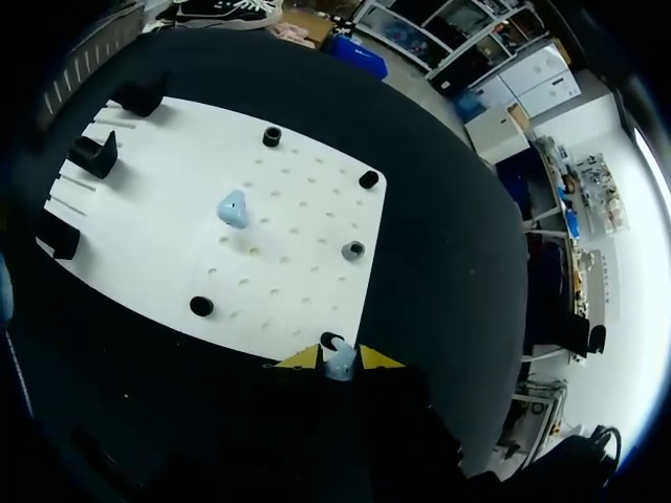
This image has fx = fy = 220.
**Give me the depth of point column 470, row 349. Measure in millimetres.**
208 mm

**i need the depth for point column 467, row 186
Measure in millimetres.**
255 mm

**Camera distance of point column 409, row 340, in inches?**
6.8 in

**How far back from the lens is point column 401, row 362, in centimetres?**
16.5 cm

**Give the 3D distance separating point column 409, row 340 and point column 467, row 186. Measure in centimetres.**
22.3 cm

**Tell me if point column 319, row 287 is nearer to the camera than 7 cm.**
no

